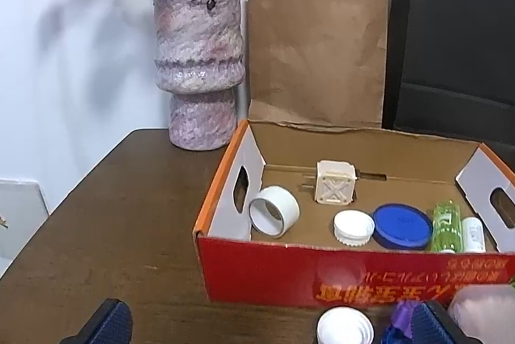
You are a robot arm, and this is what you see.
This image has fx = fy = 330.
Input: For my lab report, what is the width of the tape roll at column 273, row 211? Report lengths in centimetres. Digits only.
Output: 4.9
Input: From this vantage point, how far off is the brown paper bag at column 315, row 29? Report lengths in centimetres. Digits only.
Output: 41.2
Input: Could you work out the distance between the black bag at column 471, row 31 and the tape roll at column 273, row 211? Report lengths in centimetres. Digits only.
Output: 35.7
